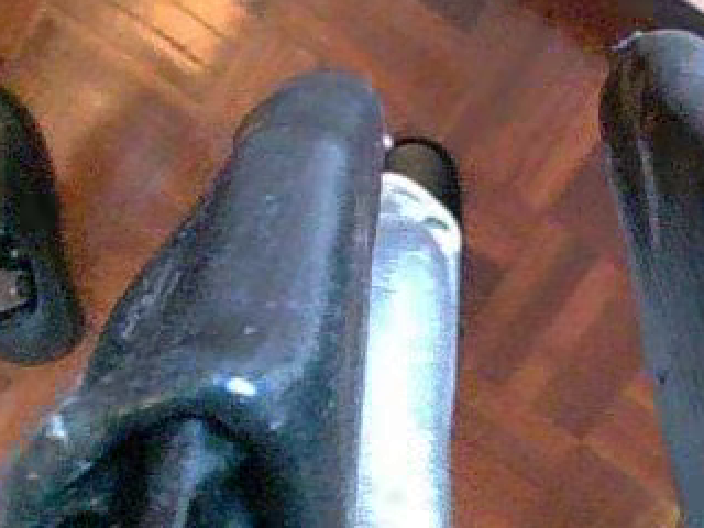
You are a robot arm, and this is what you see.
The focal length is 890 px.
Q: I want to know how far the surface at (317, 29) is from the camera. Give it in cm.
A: 63.4 centimeters, roughly.
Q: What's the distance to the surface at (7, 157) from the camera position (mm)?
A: The camera is 647 millimeters from the surface at (7, 157).
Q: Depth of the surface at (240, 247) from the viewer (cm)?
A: The camera is 6.5 centimeters from the surface at (240, 247).
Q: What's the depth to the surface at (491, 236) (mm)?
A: It's about 662 millimeters away.
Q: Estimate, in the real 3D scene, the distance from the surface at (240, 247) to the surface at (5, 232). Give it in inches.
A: approx 24.3 inches
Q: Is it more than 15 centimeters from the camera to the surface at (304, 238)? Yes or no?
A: No
